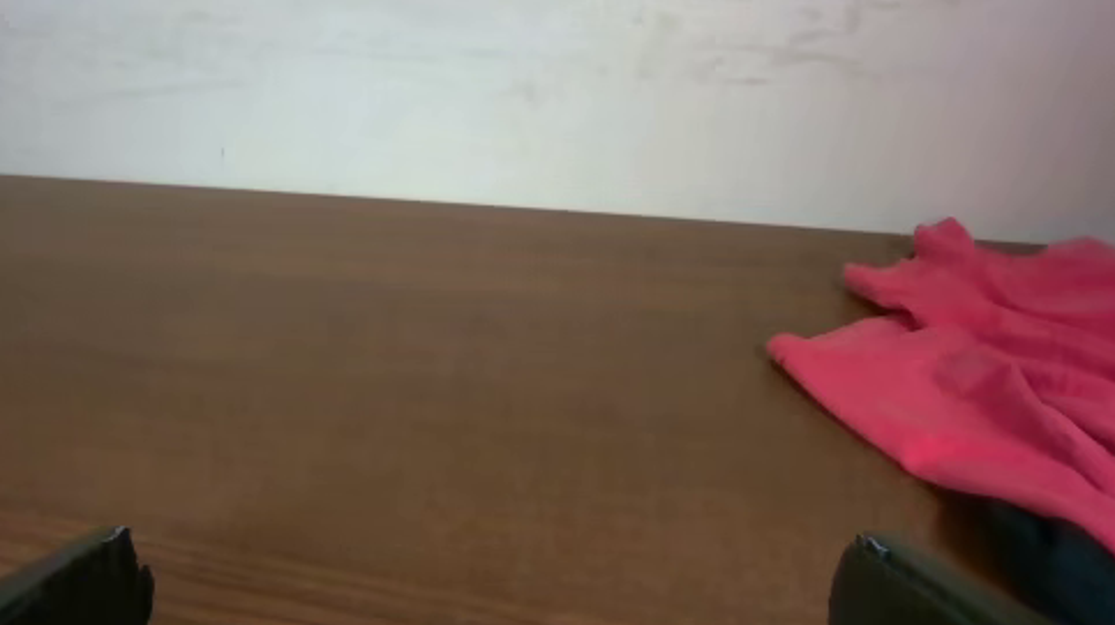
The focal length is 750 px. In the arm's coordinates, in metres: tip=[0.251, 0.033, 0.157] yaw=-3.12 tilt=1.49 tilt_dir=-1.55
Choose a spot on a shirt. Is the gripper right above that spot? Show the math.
Shirt: pixel (1049, 381)
Spot straight below the gripper: below the picture
Gap right in the picture: about 0.275 m
Gap up in the picture: about 0.235 m
Picture right, in the arm's axes = (cos(yaw), sin(yaw)) = (cos(-3.12), sin(-3.12)) = (-1.000, -0.022)
Picture up, in the arm's axes = (-sin(yaw), cos(yaw)) = (0.022, -1.000)
Move = gap right * picture right + gap up * picture up = 0.275 * (-1.000, -0.022) + 0.235 * (0.022, -1.000) = (-0.270, -0.241) m
New position = tip + move = (0.251, 0.033) + (-0.270, -0.241) = (-0.019, -0.208) m
Length of the move = sqrt((-0.270)^2 + (-0.241)^2) = 0.362 m
Lined up (within 0.02 m)? 0.362 >= 0.02, so no
